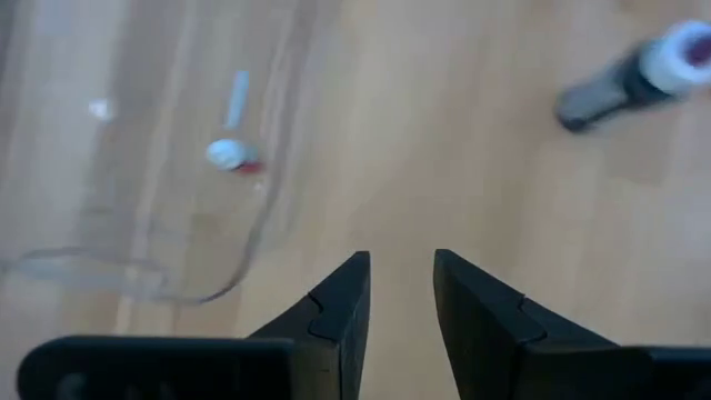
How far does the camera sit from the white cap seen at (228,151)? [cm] Approximately 23.7 cm.
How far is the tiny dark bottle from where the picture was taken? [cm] Maybe 16.8 cm.
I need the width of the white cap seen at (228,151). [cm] About 2.7 cm across.
